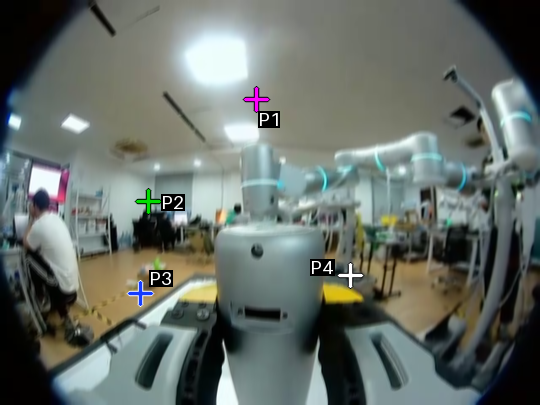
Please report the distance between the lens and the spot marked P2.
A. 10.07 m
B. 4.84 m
B
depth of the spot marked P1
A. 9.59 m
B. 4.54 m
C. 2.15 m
C
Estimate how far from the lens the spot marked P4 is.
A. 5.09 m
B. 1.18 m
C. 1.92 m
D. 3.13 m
C
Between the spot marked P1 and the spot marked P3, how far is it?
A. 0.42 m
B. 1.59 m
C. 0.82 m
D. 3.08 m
D
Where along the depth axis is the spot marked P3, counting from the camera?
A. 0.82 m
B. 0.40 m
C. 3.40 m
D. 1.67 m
D
